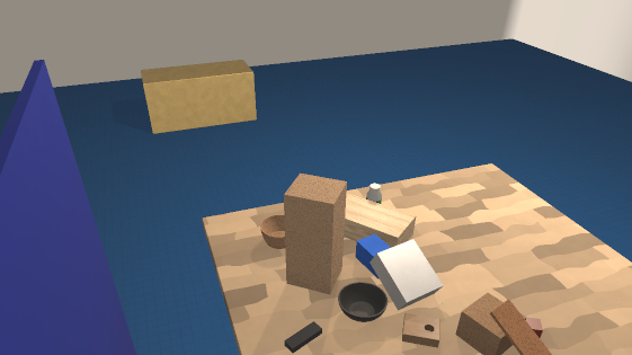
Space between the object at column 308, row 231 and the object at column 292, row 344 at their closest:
10.4 centimeters
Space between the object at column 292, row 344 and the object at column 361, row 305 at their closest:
5.9 centimeters
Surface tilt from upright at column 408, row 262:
63°
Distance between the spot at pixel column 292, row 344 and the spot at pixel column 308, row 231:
24.1 centimeters
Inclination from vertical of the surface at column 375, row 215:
90°
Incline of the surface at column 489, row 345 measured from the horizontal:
90°
